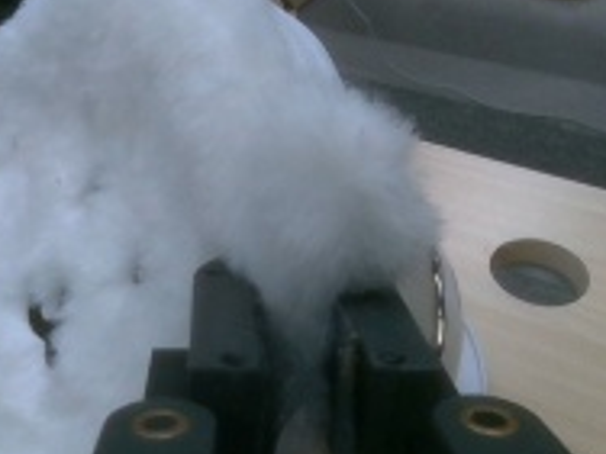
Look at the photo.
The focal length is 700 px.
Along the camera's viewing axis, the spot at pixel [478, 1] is 206.4 cm out.
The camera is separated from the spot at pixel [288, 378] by 9.6 cm.
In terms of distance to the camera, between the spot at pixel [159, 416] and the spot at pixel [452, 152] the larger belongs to the spot at pixel [452, 152].
